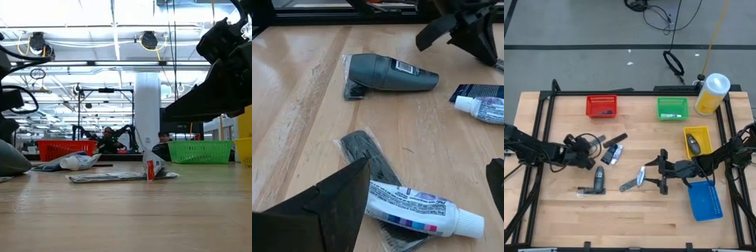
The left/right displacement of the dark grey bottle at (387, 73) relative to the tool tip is 34 mm left.
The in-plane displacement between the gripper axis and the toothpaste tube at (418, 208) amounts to 3 mm left and 49 mm down.
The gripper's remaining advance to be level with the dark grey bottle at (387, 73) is 181 mm.
